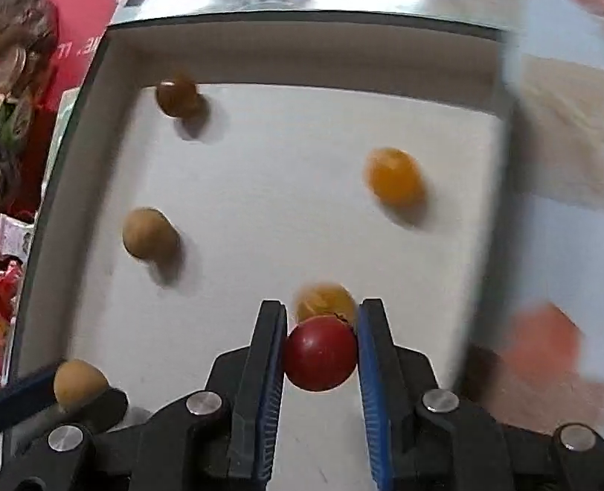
The spot at pixel column 550, row 457 appears at a camera distance of 6.9cm.
Of the spot at pixel column 255, row 0 and the spot at pixel column 335, row 281, the more remote from the camera is the spot at pixel column 255, row 0.
From where the picture was taken, the spot at pixel column 301, row 170 is about 19.8cm away.
The distance between the lens and the spot at pixel column 209, row 179 is 21.5cm.
The camera sees the spot at pixel column 103, row 357 at a depth of 22.5cm.
